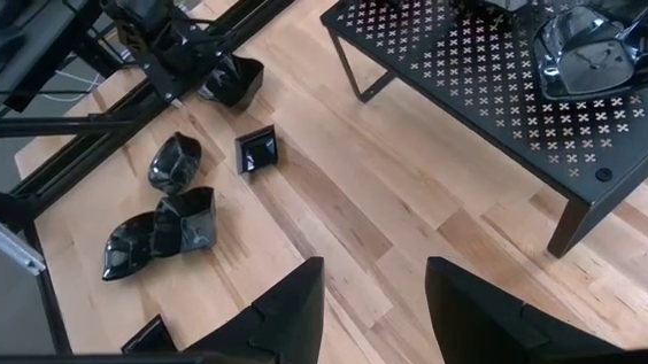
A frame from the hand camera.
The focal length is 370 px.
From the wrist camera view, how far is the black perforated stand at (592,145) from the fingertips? Approximately 9.1 in.
